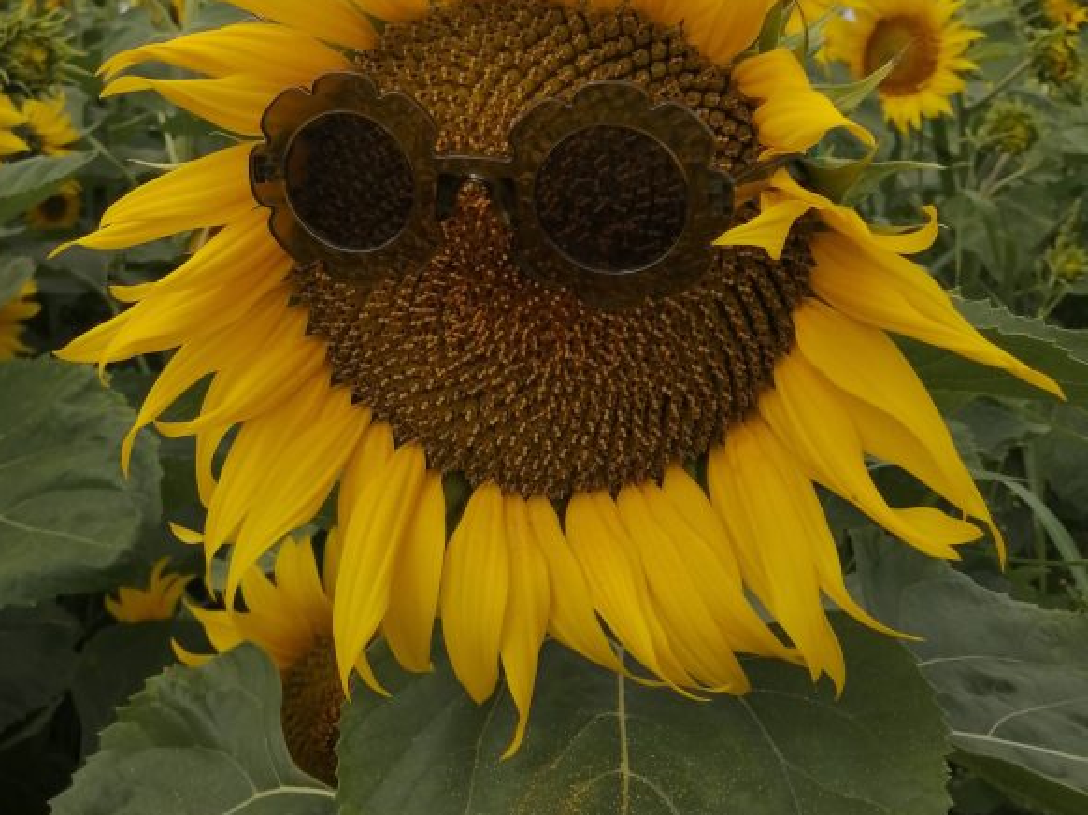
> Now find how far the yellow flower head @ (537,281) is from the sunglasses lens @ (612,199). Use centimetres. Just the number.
4.2
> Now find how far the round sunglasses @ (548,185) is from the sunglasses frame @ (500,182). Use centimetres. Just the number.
1.5
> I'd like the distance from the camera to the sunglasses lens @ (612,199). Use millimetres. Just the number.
515
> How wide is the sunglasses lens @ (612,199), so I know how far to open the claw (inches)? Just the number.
1.7
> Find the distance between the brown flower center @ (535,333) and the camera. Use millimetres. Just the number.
557
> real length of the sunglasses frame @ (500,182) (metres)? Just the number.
0.139
